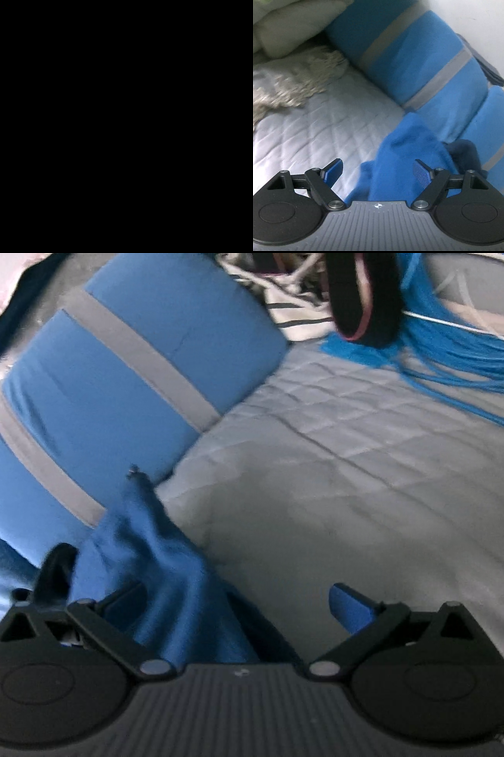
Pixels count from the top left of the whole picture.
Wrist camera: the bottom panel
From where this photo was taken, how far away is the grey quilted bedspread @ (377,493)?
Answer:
~200 mm
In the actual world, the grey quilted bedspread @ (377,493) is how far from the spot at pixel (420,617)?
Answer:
~137 mm
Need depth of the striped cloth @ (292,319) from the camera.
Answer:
~355 mm
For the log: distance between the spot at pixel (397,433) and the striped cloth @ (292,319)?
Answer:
~261 mm
